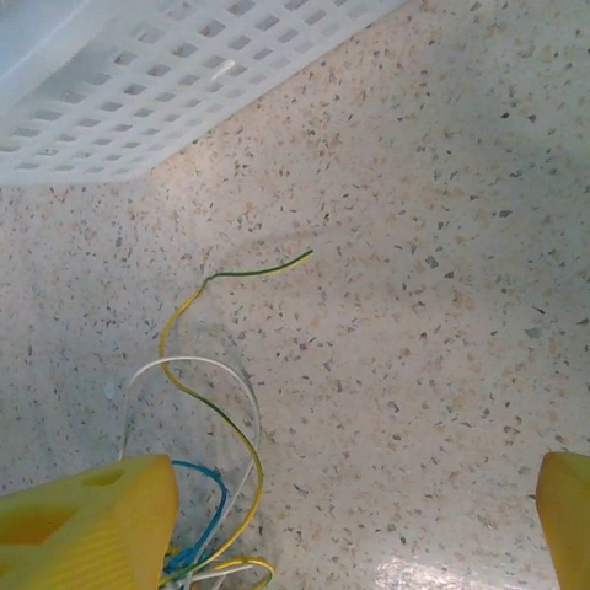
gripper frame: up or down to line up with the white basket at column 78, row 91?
Up.

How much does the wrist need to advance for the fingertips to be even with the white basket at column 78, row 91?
Approximately 0.072 metres.

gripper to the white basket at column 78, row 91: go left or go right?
Left.

